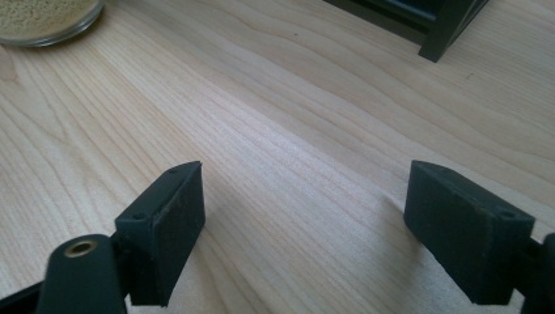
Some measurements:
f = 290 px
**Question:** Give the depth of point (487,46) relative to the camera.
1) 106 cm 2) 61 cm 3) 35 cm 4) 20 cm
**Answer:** 4

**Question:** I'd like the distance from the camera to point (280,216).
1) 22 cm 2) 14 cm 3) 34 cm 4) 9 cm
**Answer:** 2

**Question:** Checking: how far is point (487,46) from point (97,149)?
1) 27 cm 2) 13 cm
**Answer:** 1

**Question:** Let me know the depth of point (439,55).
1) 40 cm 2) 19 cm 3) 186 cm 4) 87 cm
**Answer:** 2

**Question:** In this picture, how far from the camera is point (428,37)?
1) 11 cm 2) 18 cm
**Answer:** 2

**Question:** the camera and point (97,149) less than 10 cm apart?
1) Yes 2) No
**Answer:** 2

